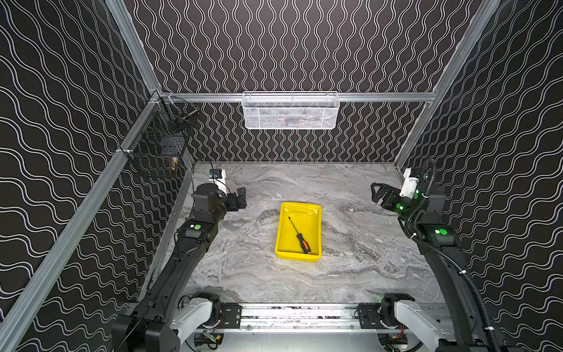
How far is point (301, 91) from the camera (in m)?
0.97
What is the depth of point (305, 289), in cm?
82.1
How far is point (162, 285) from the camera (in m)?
0.44
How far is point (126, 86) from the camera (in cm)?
77.3
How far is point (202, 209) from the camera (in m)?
0.58
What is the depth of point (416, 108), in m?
1.01
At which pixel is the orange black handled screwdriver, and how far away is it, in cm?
(305, 245), 89.5 cm
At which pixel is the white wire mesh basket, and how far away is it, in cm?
(299, 110), 61.6 cm
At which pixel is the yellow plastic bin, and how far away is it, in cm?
(307, 218), 100.7 cm
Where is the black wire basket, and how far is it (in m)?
(157, 149), 0.954 m
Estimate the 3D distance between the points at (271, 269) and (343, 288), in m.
0.28
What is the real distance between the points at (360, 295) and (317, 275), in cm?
16.8
